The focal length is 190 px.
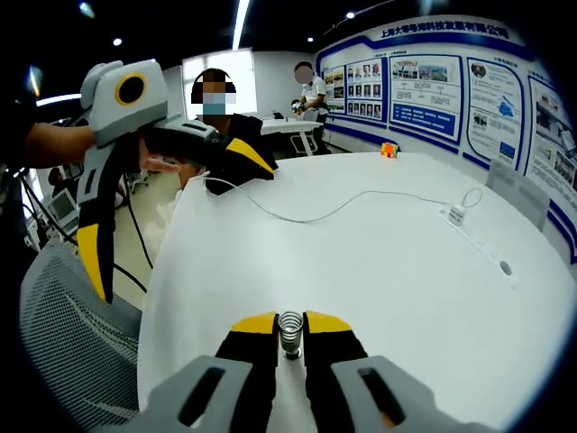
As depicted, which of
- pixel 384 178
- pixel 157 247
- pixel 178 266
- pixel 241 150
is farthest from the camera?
pixel 157 247

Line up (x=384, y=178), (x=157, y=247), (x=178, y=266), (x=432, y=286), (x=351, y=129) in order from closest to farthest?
(x=432, y=286), (x=178, y=266), (x=384, y=178), (x=157, y=247), (x=351, y=129)

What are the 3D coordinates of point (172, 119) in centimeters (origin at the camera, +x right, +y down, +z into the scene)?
(-11.7, -10.2, 13.9)

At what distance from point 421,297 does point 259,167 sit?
0.785 ft

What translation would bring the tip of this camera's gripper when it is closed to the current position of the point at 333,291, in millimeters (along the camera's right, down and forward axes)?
(45, 19, 87)

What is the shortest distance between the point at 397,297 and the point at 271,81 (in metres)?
4.736

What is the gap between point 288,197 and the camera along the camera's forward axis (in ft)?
1.367

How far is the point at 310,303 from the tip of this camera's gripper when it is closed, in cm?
8.2

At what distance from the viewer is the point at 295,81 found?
360.3 cm

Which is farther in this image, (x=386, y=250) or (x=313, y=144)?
(x=313, y=144)

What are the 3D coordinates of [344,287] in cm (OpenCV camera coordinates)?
(6.4, 7.7, 21.6)

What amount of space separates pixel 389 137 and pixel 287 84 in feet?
9.208

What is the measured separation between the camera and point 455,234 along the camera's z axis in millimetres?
278

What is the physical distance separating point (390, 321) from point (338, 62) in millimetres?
4218

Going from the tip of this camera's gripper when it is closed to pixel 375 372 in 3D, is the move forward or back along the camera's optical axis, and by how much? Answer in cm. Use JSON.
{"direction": "back", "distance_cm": 8.1}

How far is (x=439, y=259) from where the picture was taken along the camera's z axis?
0.233 meters

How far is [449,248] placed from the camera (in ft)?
0.817

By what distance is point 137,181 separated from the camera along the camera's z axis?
2875mm

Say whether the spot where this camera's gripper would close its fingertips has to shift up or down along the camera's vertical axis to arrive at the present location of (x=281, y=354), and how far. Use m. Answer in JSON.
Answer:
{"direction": "down", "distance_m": 0.064}

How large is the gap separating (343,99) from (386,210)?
3.712m

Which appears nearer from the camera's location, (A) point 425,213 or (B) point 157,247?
(A) point 425,213

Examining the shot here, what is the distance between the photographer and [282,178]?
1.680 feet

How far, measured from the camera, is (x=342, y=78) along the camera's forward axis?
2.829m

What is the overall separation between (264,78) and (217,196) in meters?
4.421

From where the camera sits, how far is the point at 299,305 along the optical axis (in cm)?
20.0

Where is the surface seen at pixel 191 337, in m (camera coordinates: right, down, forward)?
(-0.111, 0.126, 0.161)

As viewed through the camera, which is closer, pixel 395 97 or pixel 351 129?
pixel 395 97
